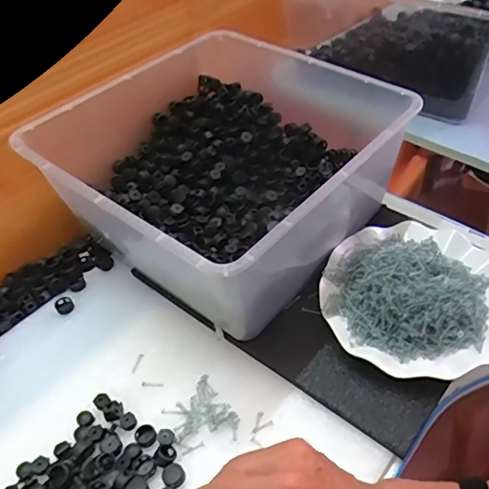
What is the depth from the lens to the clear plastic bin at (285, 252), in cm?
56.4
